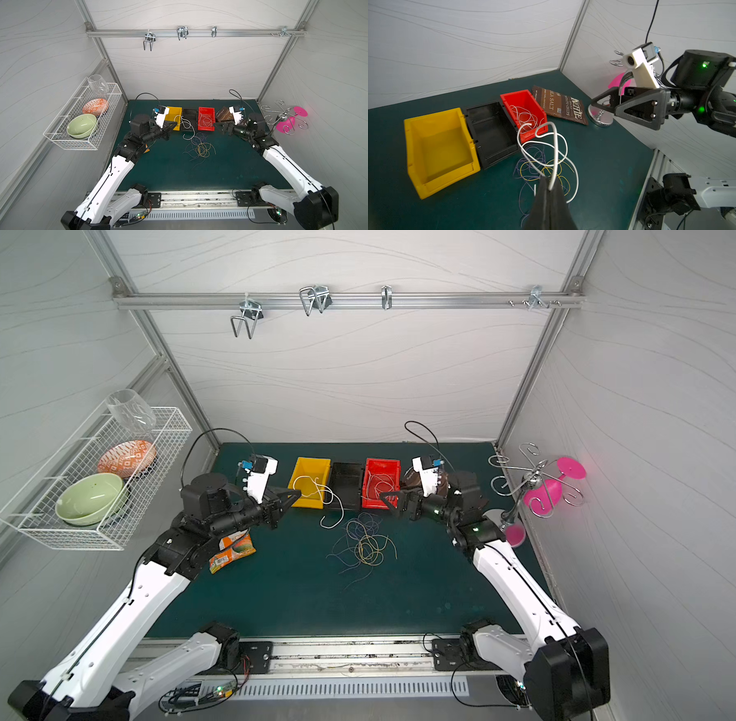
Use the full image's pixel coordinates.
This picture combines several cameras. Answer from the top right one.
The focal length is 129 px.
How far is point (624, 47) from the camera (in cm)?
64.0
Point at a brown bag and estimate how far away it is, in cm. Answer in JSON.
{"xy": [563, 105], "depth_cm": 62.6}
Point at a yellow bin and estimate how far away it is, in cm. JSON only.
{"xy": [414, 151], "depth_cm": 28.9}
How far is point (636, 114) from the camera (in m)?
0.237
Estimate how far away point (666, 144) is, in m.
0.639
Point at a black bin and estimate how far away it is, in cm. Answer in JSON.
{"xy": [495, 159], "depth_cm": 36.3}
